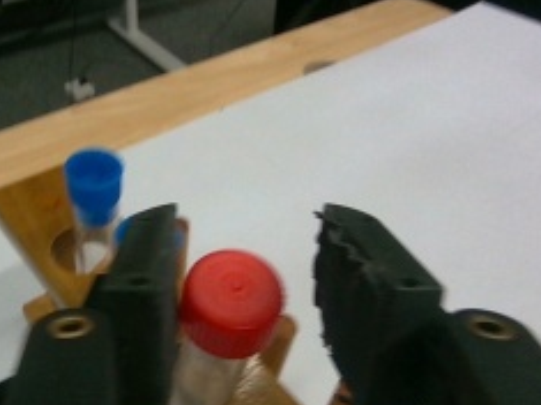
A box must be placed so both the red cap located at [231, 304] and the blue cap located at [93, 166] are to its left in the image. Which one should it sit just beside, the blue cap located at [93, 166] or the red cap located at [231, 304]?
(1) the blue cap
(2) the red cap
Answer:
(2)
Tap the blue cap located at [93, 166] on its right side, camera view. Does the blue cap located at [93, 166] end up closer or farther, relative to the red cap located at [231, 304]?
(1) closer
(2) farther
Answer:
(2)
